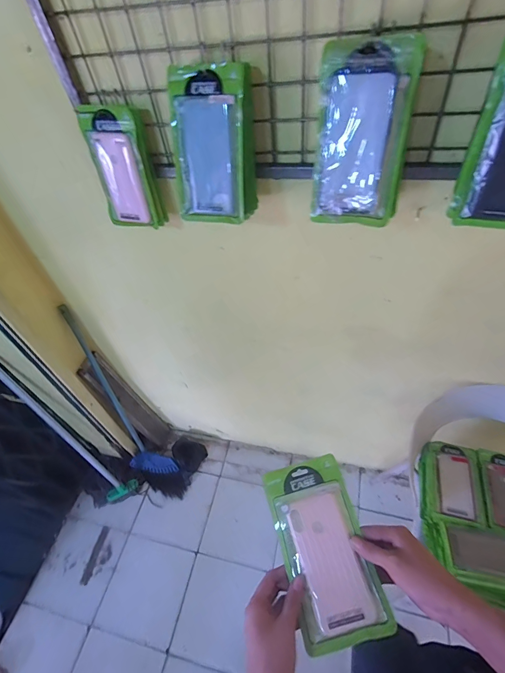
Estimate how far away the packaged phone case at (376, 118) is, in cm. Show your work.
Edge pixels: (375, 36), (360, 224)
True size ≈ 24.5 cm
Apparent size = √((375 − 360)² + (224 − 36)²) = 189 px
Focal length ≈ 340 px
Depth = focal length × true size ÷ apparent size = 340 × 24.5 ÷ 189 = 44.1 cm
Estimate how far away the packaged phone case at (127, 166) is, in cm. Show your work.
Edge pixels: (107, 104), (143, 225)
True size ≈ 23.6 cm
Apparent size = √((143 − 107)² + (225 − 104)²) = 126 px
Depth = focal length × true size ÷ apparent size = 340 × 23.6 ÷ 126 = 63.7 cm
